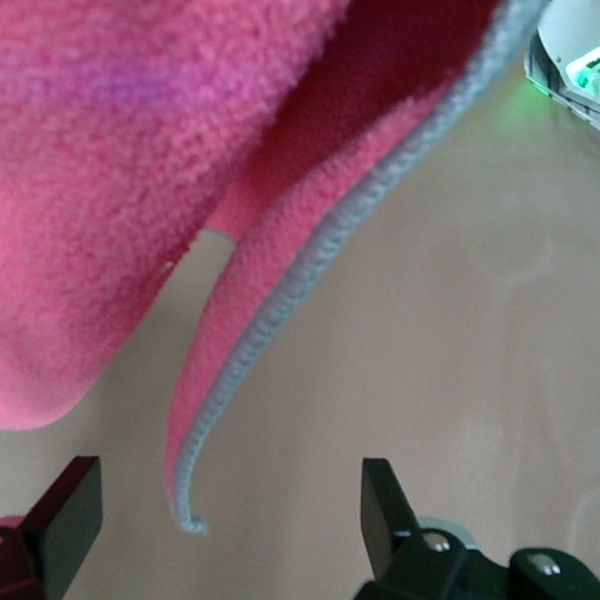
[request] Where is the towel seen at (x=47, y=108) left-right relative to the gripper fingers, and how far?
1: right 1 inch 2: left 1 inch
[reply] 2: left 1 inch
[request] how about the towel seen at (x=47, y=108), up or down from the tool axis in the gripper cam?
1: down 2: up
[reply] 2: up
